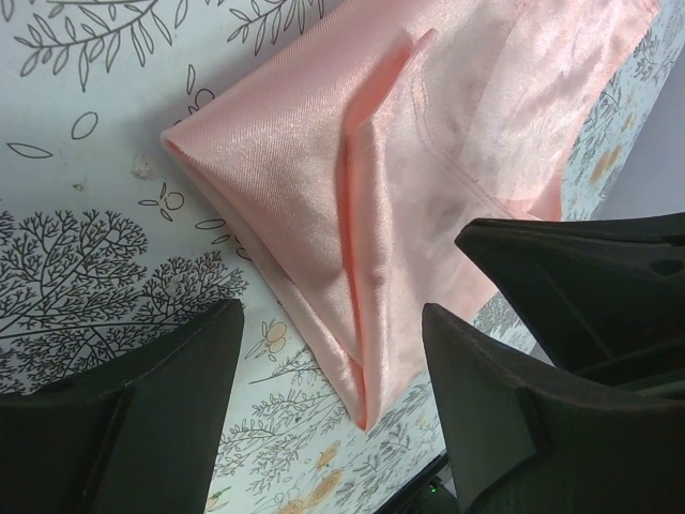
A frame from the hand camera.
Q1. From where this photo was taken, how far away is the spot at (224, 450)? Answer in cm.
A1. 18.6

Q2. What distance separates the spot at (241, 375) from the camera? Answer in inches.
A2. 6.7

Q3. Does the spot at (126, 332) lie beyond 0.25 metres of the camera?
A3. nope

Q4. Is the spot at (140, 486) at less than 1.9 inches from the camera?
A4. nope

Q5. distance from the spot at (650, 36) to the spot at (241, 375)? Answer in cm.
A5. 43.5

